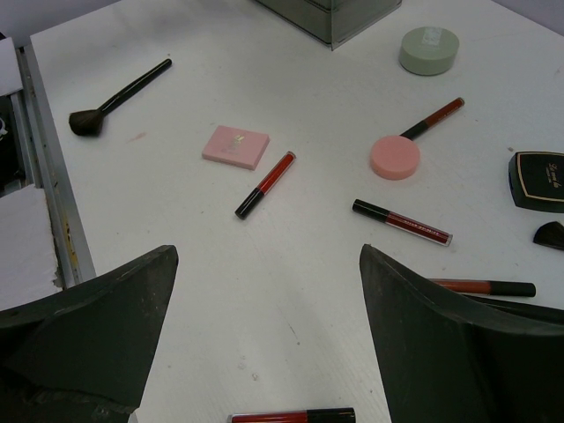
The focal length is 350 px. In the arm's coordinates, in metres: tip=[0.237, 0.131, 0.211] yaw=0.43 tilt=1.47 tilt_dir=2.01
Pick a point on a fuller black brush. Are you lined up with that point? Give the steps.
Fuller black brush: at (549, 235)
Where the gripper would land if lowered straight down: (294, 353)
Gap right in the picture ≈ 0.252 m
Gap up in the picture ≈ 0.100 m
Picture right, in the arm's axes = (cos(yaw), sin(yaw)) = (cos(0.43), sin(0.43)) = (0.909, 0.417)
Picture up, in the arm's axes = (-sin(yaw), cos(yaw)) = (-0.417, 0.909)
Move = gap right × picture right + gap up × picture up = 0.252 × (0.909, 0.417) + 0.100 × (-0.417, 0.909) = (0.187, 0.196) m
Goal = tip + move = (0.237, 0.131) + (0.187, 0.196) = (0.424, 0.327) m
Distance to move = √(0.187² + 0.196²) = 0.271 m
Lined up (within 0.02 m)? 0.271 ≥ 0.02, so no
